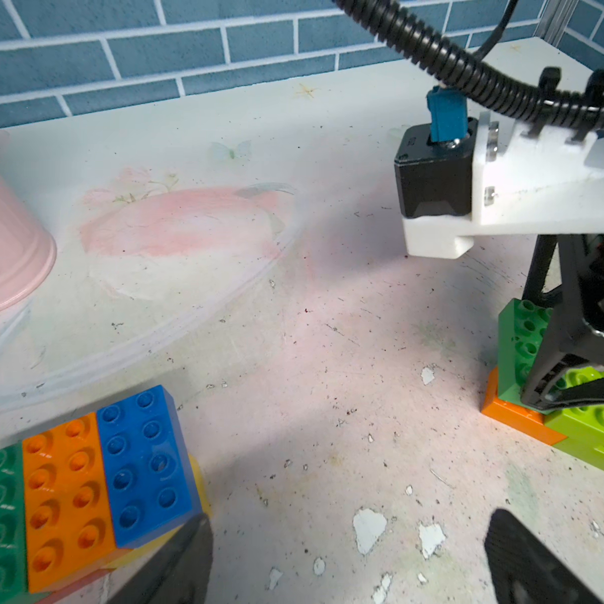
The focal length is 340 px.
| the orange brick located at (70, 539) camera depth | 0.145 meters |
| side offset the orange brick located at (70, 539) | 0.120 meters to the left |
